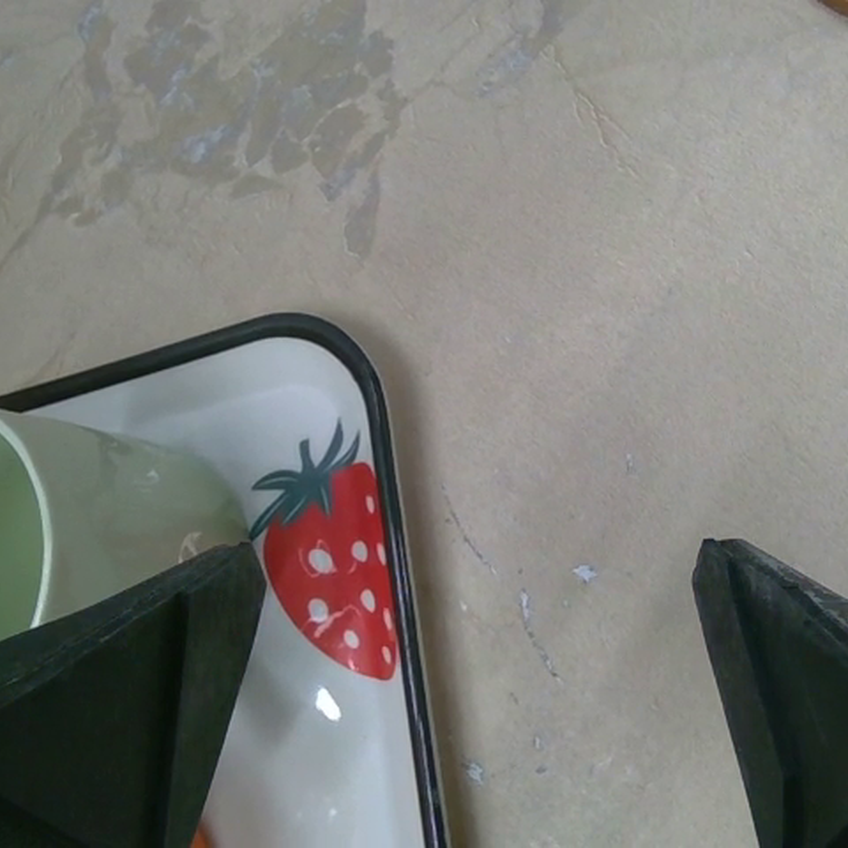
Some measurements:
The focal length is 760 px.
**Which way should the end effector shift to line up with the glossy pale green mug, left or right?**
left

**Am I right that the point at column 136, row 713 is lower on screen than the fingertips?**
yes

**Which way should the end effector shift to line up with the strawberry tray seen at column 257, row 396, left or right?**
left

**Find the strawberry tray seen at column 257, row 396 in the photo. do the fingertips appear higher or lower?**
lower

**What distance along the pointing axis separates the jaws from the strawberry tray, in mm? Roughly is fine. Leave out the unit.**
113

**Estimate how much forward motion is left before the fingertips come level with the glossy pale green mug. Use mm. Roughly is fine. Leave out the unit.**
62

